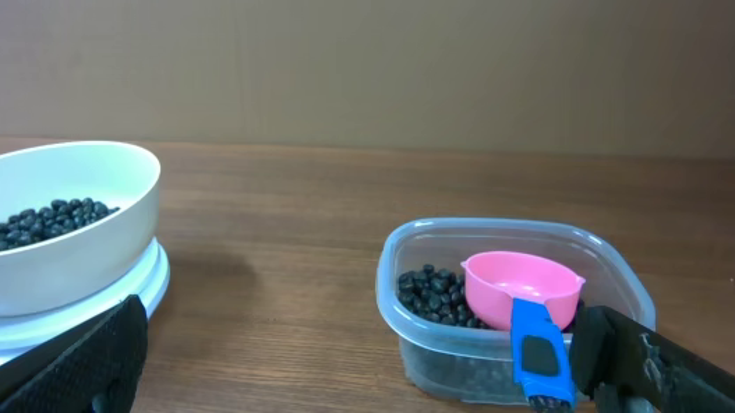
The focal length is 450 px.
Gripper-view vertical move to the container @ (456, 357): down
the container @ (456, 357) forward offset from the jaw tips along the gripper's axis: 0.113 metres
finger-to-bowl @ (28, 279) gap: 0.265 metres
gripper tip distance to the pink scoop: 0.250 metres
the container @ (456, 357) left-right relation to gripper: right
